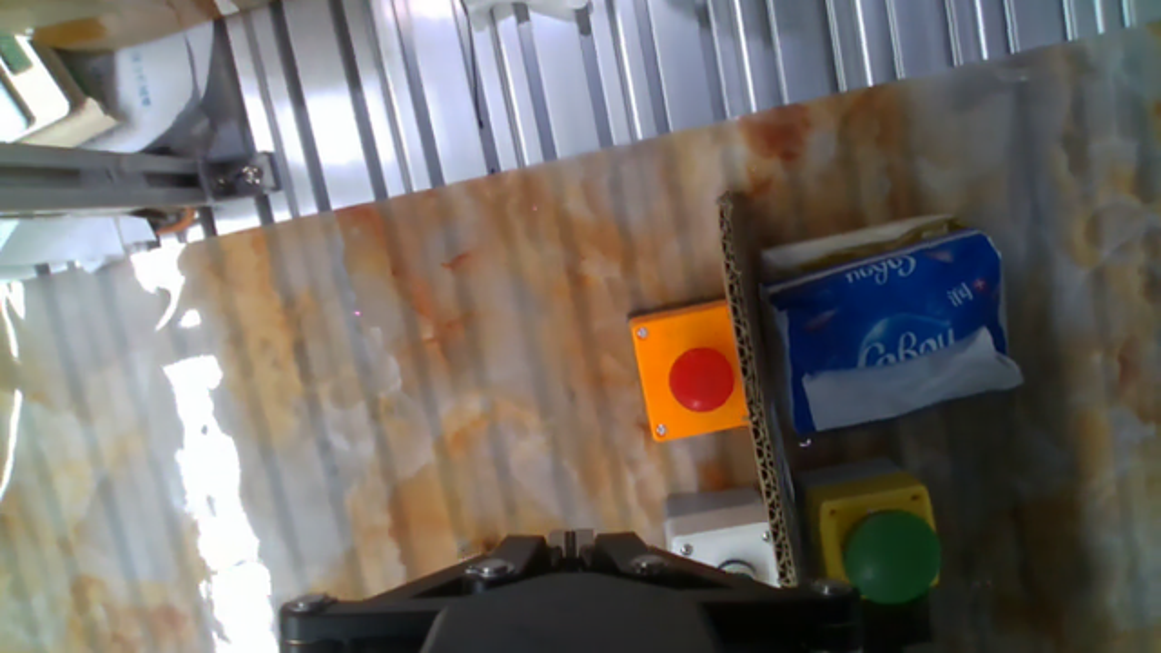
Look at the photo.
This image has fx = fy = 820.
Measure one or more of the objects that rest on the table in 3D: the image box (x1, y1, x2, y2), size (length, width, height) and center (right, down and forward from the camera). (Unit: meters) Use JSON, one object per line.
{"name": "yellow box with green button", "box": [800, 459, 940, 604], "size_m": [0.076, 0.068, 0.092], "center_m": [0.189, 0.132, 0.551]}

